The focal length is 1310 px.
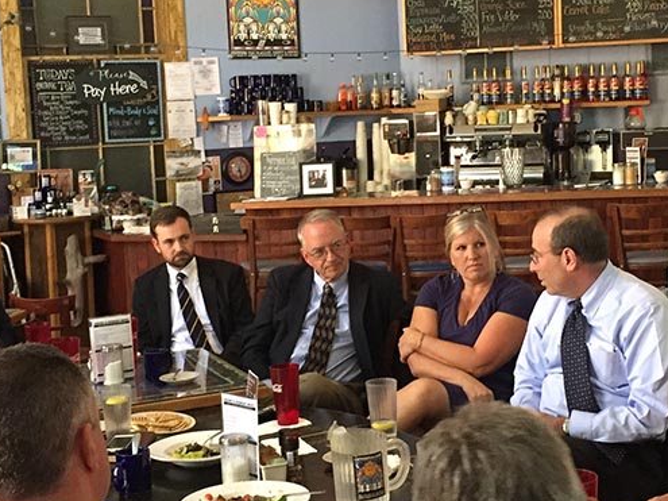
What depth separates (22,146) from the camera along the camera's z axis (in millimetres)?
10038

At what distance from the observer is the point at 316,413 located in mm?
3848

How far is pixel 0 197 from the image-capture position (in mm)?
9917

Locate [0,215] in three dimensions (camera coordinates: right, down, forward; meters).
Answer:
(-2.49, -0.26, 9.87)

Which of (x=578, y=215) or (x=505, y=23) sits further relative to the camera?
(x=505, y=23)

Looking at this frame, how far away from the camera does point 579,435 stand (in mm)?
3874

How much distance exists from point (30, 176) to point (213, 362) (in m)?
5.67

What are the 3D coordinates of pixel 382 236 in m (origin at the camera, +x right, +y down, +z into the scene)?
(0.30, -0.08, 8.13)

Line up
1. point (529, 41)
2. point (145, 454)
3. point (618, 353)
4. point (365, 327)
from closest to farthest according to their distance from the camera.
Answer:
point (145, 454) → point (618, 353) → point (365, 327) → point (529, 41)

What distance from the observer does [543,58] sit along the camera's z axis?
1078 cm

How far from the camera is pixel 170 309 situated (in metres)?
5.75

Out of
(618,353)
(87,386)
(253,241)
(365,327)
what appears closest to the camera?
(87,386)

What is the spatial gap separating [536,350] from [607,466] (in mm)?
581

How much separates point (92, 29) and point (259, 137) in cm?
178

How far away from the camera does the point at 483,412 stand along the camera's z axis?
1500 mm

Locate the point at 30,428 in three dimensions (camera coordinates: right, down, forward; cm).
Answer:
(-43, 25, 185)

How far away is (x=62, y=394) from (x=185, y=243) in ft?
12.7

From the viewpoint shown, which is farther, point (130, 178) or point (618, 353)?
point (130, 178)

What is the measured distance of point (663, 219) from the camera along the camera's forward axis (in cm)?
783

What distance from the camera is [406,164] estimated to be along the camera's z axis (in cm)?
962

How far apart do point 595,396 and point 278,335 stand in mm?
1742

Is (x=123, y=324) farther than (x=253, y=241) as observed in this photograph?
No

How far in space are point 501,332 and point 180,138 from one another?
6.48m
